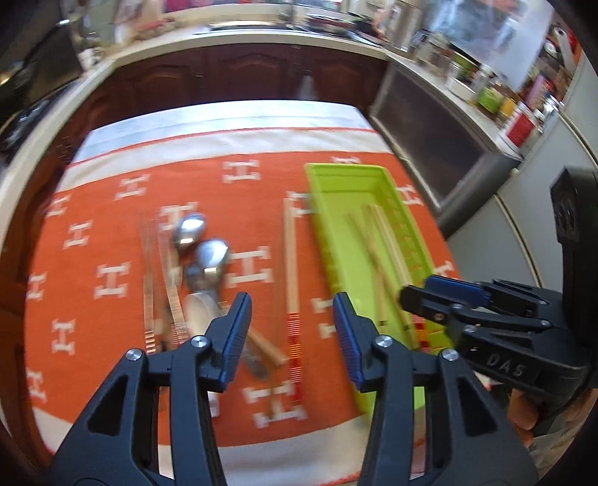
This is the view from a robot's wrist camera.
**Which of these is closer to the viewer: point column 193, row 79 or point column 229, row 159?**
point column 229, row 159

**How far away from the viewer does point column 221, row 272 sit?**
223 mm

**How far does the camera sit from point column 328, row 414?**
178 mm

